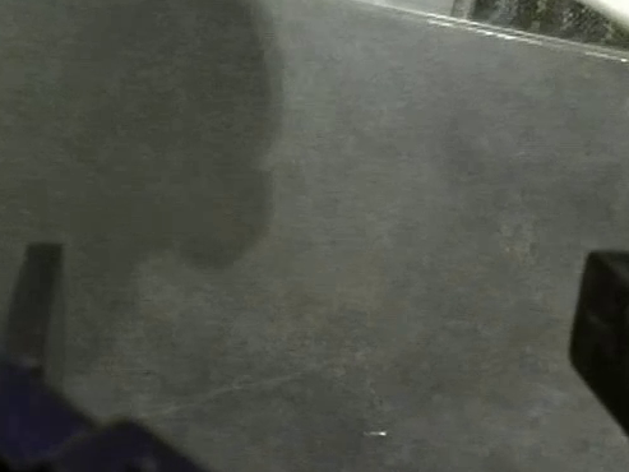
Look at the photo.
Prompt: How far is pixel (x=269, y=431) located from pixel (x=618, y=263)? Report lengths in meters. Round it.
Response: 0.30 m

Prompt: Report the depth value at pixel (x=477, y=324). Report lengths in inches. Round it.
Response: 17 in

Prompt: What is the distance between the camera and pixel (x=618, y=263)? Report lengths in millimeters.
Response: 162 mm

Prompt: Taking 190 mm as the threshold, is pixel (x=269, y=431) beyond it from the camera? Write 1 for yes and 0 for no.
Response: 1

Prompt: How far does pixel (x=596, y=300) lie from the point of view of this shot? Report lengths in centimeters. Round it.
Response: 17 cm

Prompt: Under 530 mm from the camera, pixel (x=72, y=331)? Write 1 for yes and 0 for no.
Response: 1

